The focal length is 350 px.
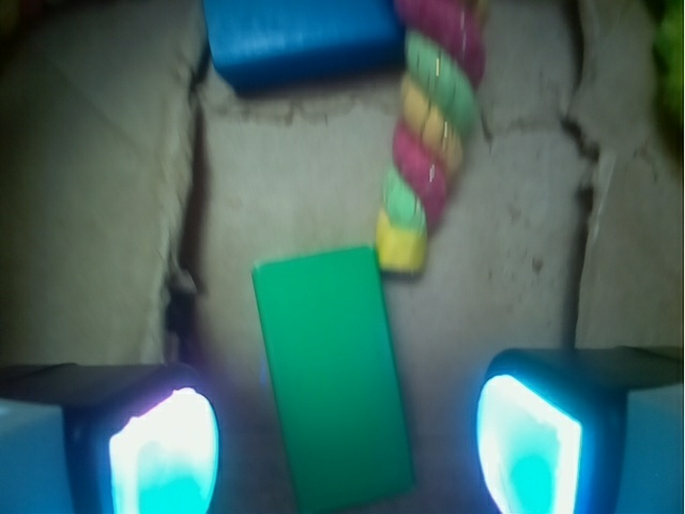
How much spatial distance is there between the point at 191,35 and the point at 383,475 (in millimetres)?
121

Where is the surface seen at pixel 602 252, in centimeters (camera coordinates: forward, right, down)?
(8.4, 6.9, -0.2)

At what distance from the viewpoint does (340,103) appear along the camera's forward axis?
91 mm

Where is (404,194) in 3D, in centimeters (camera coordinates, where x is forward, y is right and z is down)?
(7.9, 1.8, -1.5)

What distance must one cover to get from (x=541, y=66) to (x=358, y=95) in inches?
1.91

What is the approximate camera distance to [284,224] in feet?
0.304

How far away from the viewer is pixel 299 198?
3.65 inches

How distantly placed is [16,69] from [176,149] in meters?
0.063

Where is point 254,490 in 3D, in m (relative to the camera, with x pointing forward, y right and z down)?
(0.090, -0.019, 0.060)

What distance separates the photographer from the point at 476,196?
0.293 feet

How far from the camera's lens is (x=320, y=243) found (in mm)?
92

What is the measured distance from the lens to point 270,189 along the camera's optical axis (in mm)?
93

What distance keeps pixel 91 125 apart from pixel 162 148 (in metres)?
0.023

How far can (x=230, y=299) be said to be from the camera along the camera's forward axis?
3.68 inches

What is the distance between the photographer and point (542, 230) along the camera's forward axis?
8.8cm

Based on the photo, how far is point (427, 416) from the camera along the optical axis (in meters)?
0.089

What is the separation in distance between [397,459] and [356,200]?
63mm

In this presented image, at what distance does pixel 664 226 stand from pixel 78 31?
17.1cm
